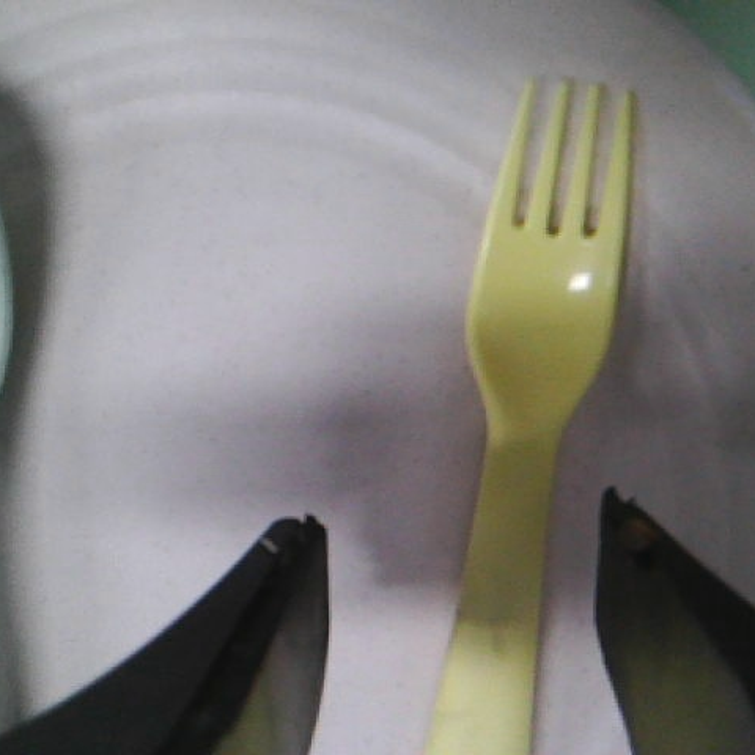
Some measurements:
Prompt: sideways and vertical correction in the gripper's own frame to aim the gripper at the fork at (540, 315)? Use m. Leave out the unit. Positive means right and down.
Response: +0.014, -0.031

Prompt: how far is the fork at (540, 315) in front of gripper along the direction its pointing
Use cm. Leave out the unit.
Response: 3.0

